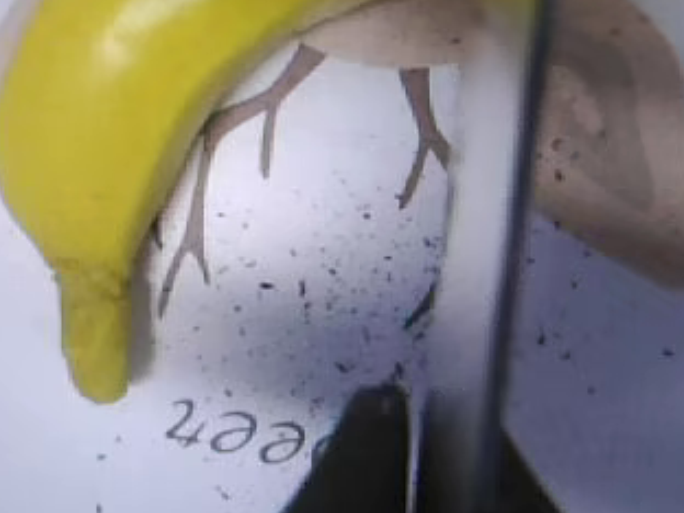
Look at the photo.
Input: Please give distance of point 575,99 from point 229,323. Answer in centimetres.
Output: Approximately 7.8 cm.
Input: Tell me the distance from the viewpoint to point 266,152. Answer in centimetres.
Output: Approximately 20.1 cm.
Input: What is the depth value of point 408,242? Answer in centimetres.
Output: Approximately 20.2 cm.
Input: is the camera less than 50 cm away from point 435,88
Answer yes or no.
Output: Yes.
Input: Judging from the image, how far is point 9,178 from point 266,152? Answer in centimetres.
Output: Approximately 4.6 cm.
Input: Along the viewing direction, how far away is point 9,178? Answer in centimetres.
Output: Approximately 18.1 cm.
